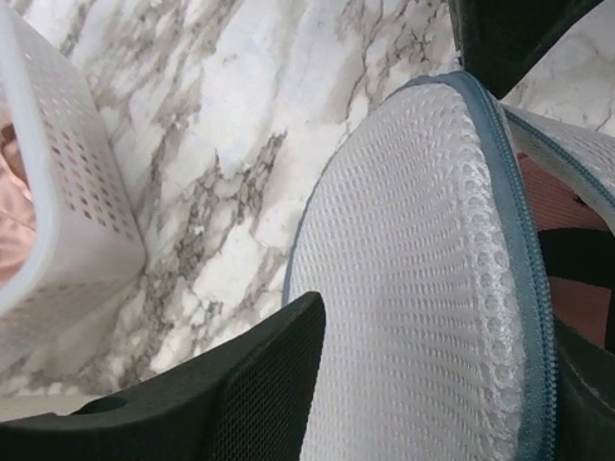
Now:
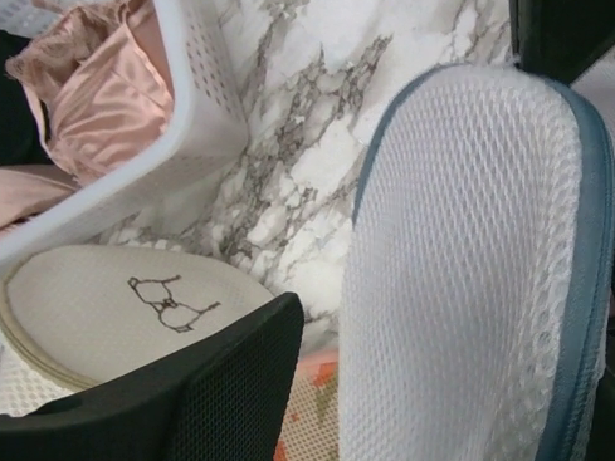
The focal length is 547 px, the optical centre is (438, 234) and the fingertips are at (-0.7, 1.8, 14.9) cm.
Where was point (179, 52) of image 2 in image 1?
[40, 172]
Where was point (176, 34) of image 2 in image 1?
[37, 155]
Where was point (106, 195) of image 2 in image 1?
out of view
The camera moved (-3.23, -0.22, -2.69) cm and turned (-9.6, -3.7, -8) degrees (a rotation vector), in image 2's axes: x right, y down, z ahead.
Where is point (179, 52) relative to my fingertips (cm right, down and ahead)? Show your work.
Match in image 1: (40, 172)
Lens distortion: small
Corrected for the turn = (40, 172) rotated by (9.6, 3.7, 8) degrees = (95, 28)
Parallax in x = 95 - 179 = -84 px
Pixels from centre = 95 - 438 = -343 px
Depth = (focal length · move right - pixels from centre · move ahead) / parallax = (547 · (-3.23) - (-343) · (-2.69)) / (-84) = (-1766.81 - 922.67) / (-84) = -2689.48 / (-84) = 32.0 cm
Right of the camera ≈ -15.3 cm
Down from the camera ≈ -10.8 cm
From the fingertips = (right, down, depth) - fingertips = (-15.3, -10.8, 32.0) - (-0.7, 1.8, 14.9) = (-14.6, -12.6, 17.1) cm
Between the fingers? no
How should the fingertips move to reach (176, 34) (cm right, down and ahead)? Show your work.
Match in image 1: (37, 155)
Lens distortion: small
Corrected for the turn = (37, 155) rotated by (9.6, 3.7, 8) degrees = (93, 10)
Parallax in x = 93 - 176 = -83 px
Pixels from centre = 93 - 438 = -345 px
Depth = (focal length · move right - pixels from centre · move ahead) / parallax = (547 · (-3.23) - (-345) · (-2.69)) / (-83) = (-1766.81 - 928.05) / (-83) = -2694.86 / (-83) = 32.5 cm
Right of the camera ≈ -15.7 cm
Down from the camera ≈ -12.0 cm
From the fingertips = (right, down, depth) - fingertips = (-15.7, -12.0, 32.5) - (-0.7, 1.8, 14.9) = (-15.0, -13.8, 17.6) cm
Between the fingers? no
